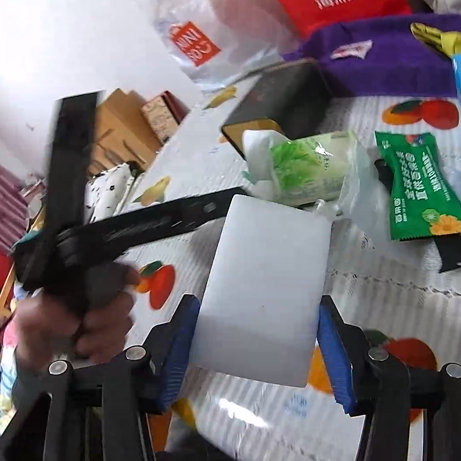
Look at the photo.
- Which side of the frame should the arm head for if it wants to touch the green snack packet at (419,187): right or left? Answer in JSON.
- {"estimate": "right"}
- From the camera's spot, on which side of the white foam block at (264,284) should I tell someone to look for the green snack packet at (419,187), right or left? Answer in JSON.
- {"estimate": "right"}
- With scissors working down from the picture's top, which of the white foam block at (264,284) or the green snack packet at (419,187) do they reach first? Answer in JSON.
- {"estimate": "the green snack packet"}
- Considering only the white foam block at (264,284) and the green snack packet at (419,187), is the green snack packet at (419,187) in the foreground or the background? Answer in JSON.
- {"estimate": "the background"}
